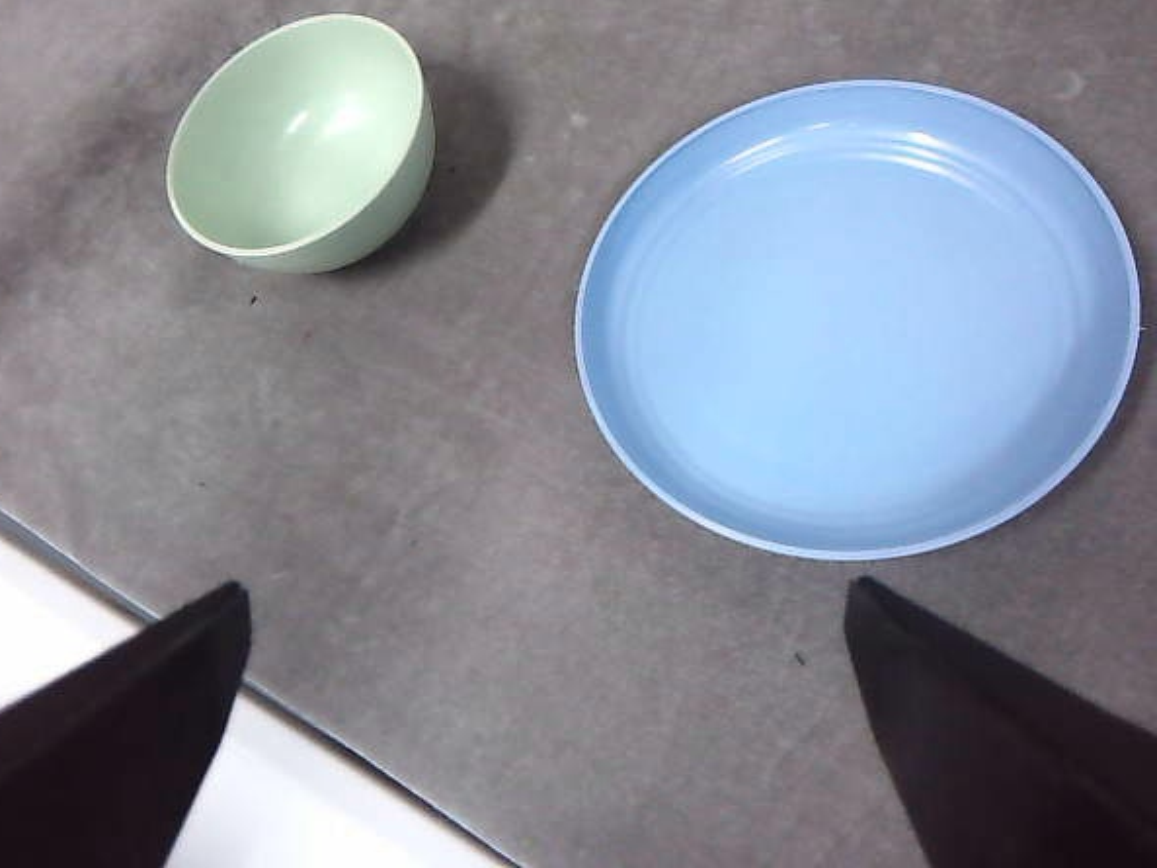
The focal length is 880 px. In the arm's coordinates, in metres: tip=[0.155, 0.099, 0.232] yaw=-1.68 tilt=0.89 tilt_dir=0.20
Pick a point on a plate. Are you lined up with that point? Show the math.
Plate: at (857, 316)
Spot straight below the gripper: (762, 748)
Gap right in the picture ≈ 0.053 m
Gap up in the picture ≈ 0.158 m
Picture right, in the arm's axes = (cos(yaw), sin(yaw)) = (cos(-1.68), sin(-1.68)) = (-0.109, -0.994)
Picture up, in the arm's axes = (-sin(yaw), cos(yaw)) = (0.994, -0.109)
Move = gap right × picture right + gap up × picture up = 0.053 × (-0.109, -0.994) + 0.158 × (0.994, -0.109) = (0.151, -0.070) m
New position = tip + move = (0.155, 0.099) + (0.151, -0.070) = (0.306, 0.029) m
Length of the move = √(0.151² + (-0.070)²) = 0.166 m
Lined up (within 0.02 m)? 0.166 ≥ 0.02, so no
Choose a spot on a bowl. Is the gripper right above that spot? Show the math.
Bowl: at (301, 137)
Spot straight below the gripper: (762, 748)
Gap right in the picture ≈ -0.207 m
Gap up in the picture ≈ 0.303 m
Picture right, in the arm's axes = (cos(yaw), sin(yaw)) = (cos(-1.68), sin(-1.68)) = (-0.109, -0.994)
Picture up, in the arm's axes = (-sin(yaw), cos(yaw)) = (0.994, -0.109)
Move = gap right × picture right + gap up × picture up = -0.207 × (-0.109, -0.994) + 0.303 × (0.994, -0.109) = (0.324, 0.173) m
New position = tip + move = (0.155, 0.099) + (0.324, 0.173) = (0.479, 0.272) m
Length of the move = √(0.324² + 0.173²) = 0.367 m
Lined up (within 0.02 m)? 0.367 ≥ 0.02, so no
